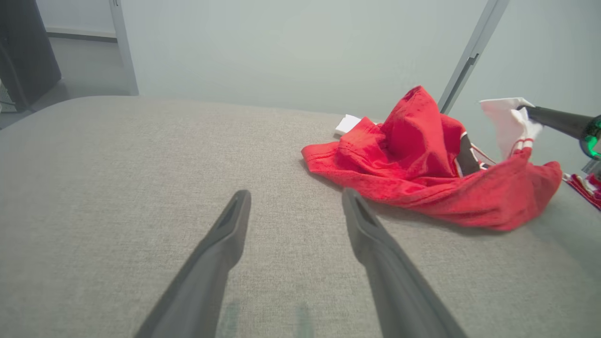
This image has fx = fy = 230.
Query: Straight-line distance, pixel (96, 302) to the garment at (422, 160)?
Result: 28 cm
Query: What is the distance between pixel (158, 231) and pixel (312, 43), measured point to point?
Result: 61 cm
Query: Pixel (312, 43) — depth?
Result: 61 cm
